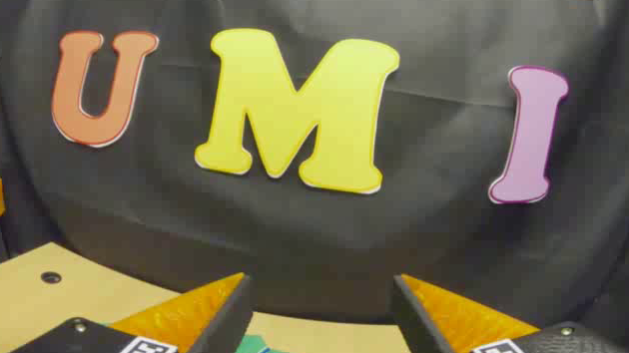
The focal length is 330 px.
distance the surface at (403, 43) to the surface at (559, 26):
0.398 metres
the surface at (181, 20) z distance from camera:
0.541 metres
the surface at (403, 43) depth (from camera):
0.519 metres
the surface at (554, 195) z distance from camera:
0.542 metres
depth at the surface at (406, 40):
0.518 metres
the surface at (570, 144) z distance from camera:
0.516 metres
